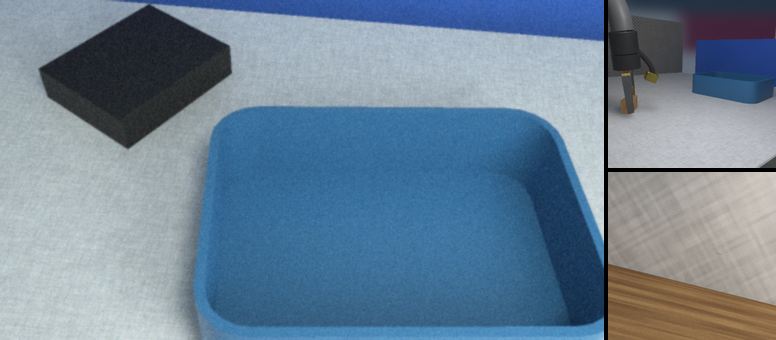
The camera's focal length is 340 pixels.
### Estimate how far from the lens the block at [643, 338] is. Measure in m.
0.066

### If I'm looking through this camera, how far away is point [671, 264]? Measure in m.
0.092

### Any idea how far point [728, 258] is from point [637, 208]? Measure in m.
0.027

### Depth reading at point [637, 208]? Measure in m.
0.087

### Does the gap between the lens and point [667, 210] exceed 0.15 m? Write 1 for yes and 0 for no.
0

